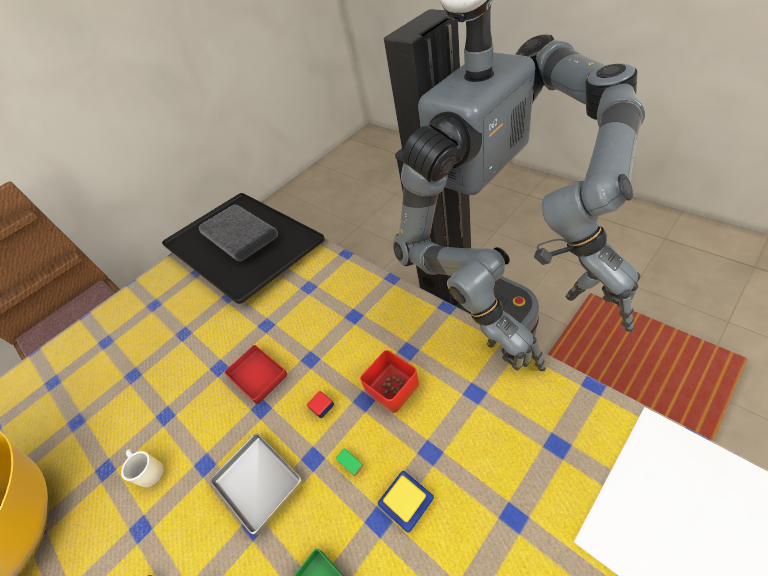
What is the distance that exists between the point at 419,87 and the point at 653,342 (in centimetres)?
140.6

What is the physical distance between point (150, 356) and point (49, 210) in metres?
1.411

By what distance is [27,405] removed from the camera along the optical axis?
111.7 centimetres

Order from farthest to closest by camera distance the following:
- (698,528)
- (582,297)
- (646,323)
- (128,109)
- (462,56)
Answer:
1. (462,56)
2. (128,109)
3. (582,297)
4. (646,323)
5. (698,528)

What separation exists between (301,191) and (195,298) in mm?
1764

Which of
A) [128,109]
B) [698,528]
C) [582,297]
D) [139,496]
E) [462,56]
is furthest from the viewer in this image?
[462,56]

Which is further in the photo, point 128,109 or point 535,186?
point 535,186

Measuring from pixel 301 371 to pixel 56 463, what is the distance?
607 mm

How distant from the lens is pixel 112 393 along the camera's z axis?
1092mm

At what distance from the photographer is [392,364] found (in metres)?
0.987

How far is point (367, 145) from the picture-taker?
3.123 metres

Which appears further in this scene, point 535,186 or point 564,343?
point 535,186

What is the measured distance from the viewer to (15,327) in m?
1.716

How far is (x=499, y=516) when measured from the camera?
75.3cm

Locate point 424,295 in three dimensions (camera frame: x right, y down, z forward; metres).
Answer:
(0.108, 0.020, 1.114)

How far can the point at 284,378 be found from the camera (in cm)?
102.6

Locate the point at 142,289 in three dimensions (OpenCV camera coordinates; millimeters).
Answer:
(-772, 5, 1340)

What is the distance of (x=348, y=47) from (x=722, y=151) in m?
2.297

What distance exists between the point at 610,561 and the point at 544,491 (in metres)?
0.134

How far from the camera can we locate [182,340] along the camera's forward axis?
3.829ft

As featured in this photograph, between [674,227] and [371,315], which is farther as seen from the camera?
[674,227]

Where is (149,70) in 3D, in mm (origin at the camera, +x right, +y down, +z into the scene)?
(-1165, -1080, 2081)

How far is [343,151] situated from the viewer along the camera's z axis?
10.269 ft
